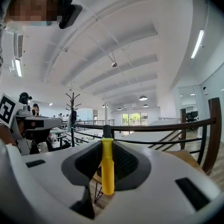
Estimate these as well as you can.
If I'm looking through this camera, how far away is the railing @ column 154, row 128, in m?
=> About 0.810 m
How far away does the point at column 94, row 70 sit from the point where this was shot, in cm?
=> About 341.0 cm
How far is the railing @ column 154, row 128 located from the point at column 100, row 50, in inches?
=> About 128.3 in
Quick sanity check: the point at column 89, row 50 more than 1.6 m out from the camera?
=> Yes
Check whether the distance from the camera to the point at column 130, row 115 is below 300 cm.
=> No
